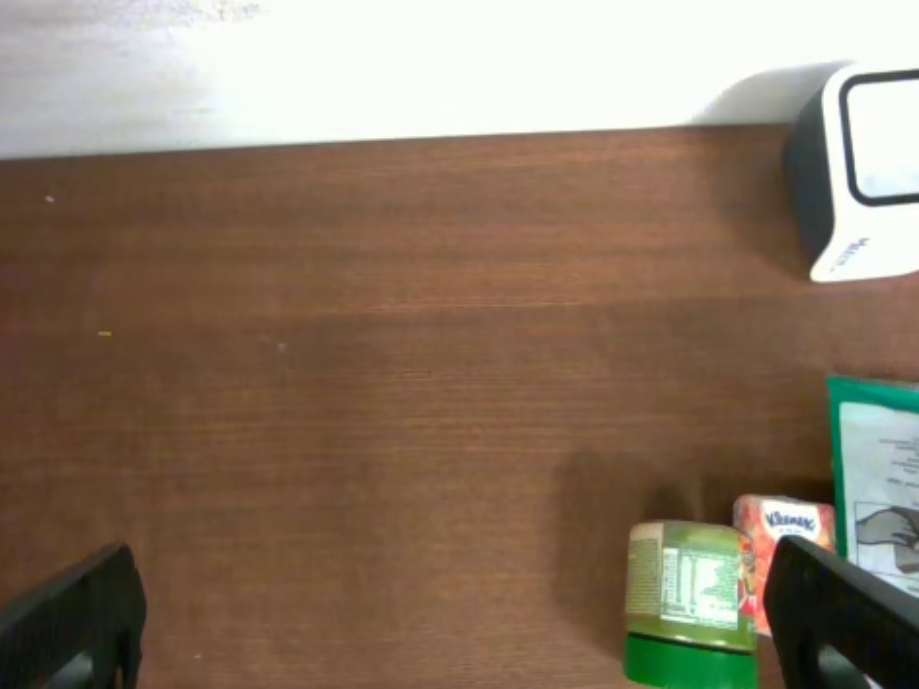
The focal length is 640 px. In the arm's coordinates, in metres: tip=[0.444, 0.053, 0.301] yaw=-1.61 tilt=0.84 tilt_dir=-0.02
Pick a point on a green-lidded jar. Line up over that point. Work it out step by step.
Green-lidded jar: pixel (687, 578)
Spot straight below the gripper: (467, 598)
Offset right in the image ≈ 0.114 m
Offset up in the image ≈ 0.008 m
Image right, in the arm's axes = (cos(yaw), sin(yaw)) = (cos(-1.61), sin(-1.61)) = (-0.039, -0.999)
Image up, in the arm's axes = (-sin(yaw), cos(yaw)) = (0.999, -0.039)
Move = offset right × image right + offset up × image up = 0.114 × (-0.039, -0.999) + 0.008 × (0.999, -0.039) = (0.004, -0.114) m
New position = tip + move = (0.444, 0.053) + (0.004, -0.114) = (0.448, -0.061) m
Distance to move = √(0.004² + (-0.114)²) = 0.114 m
Lined up before the move (within 0.02 m)? 0.114 ≥ 0.02, so no
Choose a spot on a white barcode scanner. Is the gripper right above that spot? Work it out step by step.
White barcode scanner: pixel (875, 159)
Spot straight below the gripper: (467, 598)
Offset right in the image ≈ 0.260 m
Offset up in the image ≈ 0.259 m
Image right, in the arm's axes = (cos(yaw), sin(yaw)) = (cos(-1.61), sin(-1.61)) = (-0.039, -0.999)
Image up, in the arm's axes = (-sin(yaw), cos(yaw)) = (0.999, -0.039)
Move = offset right × image right + offset up × image up = 0.260 × (-0.039, -0.999) + 0.259 × (0.999, -0.039) = (0.249, -0.270) m
New position = tip + move = (0.444, 0.053) + (0.249, -0.270) = (0.693, -0.217) m
Distance to move = √(0.249² + (-0.270)²) = 0.367 m
Lined up (within 0.02 m)? 0.367 ≥ 0.02, so no
